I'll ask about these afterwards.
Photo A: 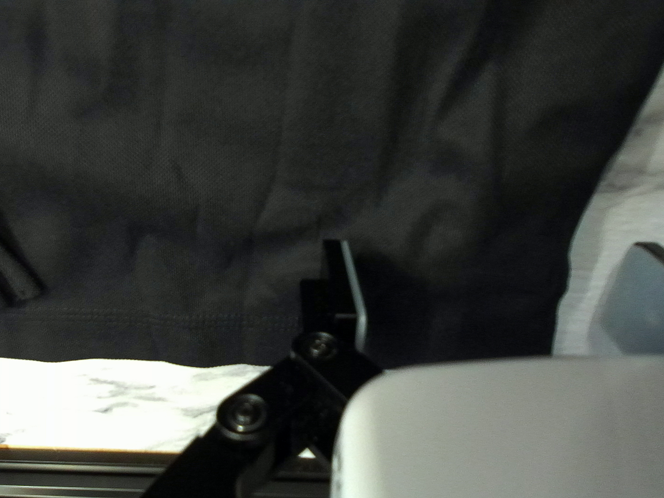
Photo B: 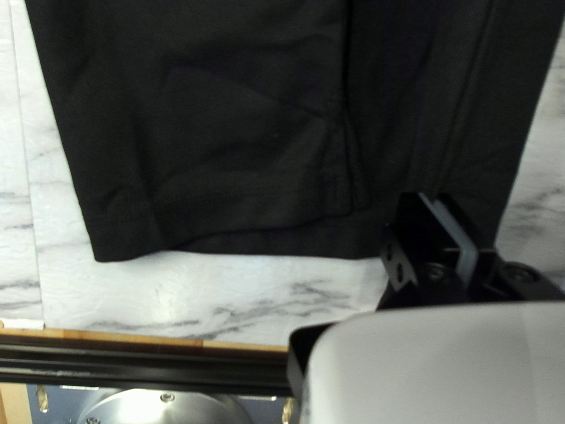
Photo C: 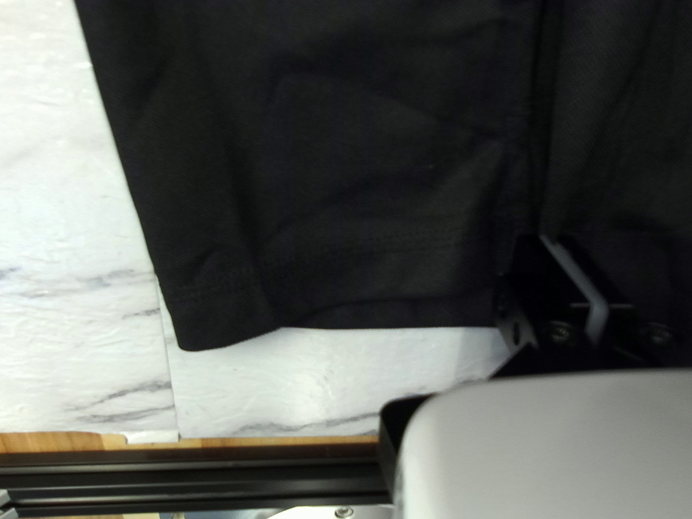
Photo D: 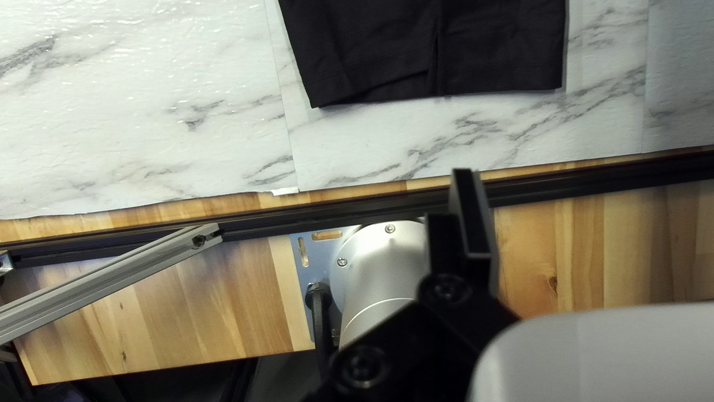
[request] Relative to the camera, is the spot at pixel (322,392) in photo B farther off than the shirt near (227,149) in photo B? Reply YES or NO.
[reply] NO
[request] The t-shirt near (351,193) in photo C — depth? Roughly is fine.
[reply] 17 centimetres
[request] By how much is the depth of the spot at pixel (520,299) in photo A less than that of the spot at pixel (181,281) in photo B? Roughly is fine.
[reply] 6 centimetres
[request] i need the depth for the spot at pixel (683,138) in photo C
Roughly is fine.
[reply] 18 centimetres
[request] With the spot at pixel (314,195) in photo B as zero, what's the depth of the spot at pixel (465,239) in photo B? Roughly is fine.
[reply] -8 centimetres
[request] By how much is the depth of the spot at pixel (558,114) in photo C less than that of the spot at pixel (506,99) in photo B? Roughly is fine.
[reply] 4 centimetres
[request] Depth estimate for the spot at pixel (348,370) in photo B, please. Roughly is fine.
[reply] 7 centimetres
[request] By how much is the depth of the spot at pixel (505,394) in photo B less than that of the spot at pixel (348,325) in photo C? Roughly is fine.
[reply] 13 centimetres
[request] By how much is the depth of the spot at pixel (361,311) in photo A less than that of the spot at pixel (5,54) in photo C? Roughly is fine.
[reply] 3 centimetres
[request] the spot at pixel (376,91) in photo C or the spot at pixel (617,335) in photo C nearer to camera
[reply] The spot at pixel (617,335) in photo C
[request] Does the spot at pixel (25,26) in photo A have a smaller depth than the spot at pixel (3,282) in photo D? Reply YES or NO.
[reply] YES
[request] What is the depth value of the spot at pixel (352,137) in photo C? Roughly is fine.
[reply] 16 centimetres
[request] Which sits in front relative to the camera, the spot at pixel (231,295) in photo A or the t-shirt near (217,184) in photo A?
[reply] The t-shirt near (217,184) in photo A
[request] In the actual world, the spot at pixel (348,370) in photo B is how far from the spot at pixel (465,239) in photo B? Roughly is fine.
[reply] 7 centimetres
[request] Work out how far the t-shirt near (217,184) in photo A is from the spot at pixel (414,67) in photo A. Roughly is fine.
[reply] 7 centimetres
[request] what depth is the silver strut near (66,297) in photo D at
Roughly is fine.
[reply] 43 centimetres
